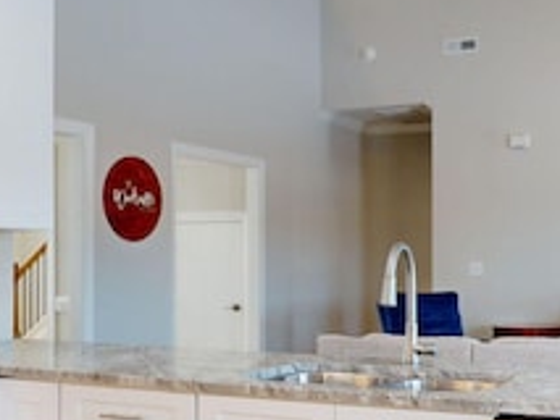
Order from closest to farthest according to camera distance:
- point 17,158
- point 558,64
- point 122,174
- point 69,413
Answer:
point 69,413, point 17,158, point 122,174, point 558,64

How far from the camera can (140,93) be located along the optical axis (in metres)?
5.87

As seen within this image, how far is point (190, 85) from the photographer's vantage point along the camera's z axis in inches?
252

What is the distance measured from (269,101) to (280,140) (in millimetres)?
359

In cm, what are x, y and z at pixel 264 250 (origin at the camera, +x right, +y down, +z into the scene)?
(-11, 35, 729)

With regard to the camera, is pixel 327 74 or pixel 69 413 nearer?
pixel 69 413

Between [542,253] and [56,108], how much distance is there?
13.9 feet

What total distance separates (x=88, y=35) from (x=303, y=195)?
3.00 metres

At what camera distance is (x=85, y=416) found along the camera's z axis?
8.68 ft

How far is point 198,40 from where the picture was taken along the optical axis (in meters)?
6.49

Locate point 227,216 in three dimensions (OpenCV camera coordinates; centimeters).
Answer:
(-42, 7, 738)

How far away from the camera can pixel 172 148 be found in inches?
242

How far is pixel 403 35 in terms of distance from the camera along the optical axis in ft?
25.9

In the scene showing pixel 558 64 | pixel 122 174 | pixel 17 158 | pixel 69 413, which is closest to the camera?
pixel 69 413

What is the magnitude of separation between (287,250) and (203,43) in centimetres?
205

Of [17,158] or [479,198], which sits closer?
[17,158]

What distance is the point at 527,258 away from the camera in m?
7.28

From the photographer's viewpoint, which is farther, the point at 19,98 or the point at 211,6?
the point at 211,6

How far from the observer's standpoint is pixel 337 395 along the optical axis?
7.21 feet

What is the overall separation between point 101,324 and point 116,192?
0.84 meters

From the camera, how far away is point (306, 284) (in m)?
7.94

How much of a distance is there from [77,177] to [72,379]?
9.29ft

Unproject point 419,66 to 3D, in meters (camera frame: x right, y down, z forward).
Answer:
(1.31, -1.32, 7.84)
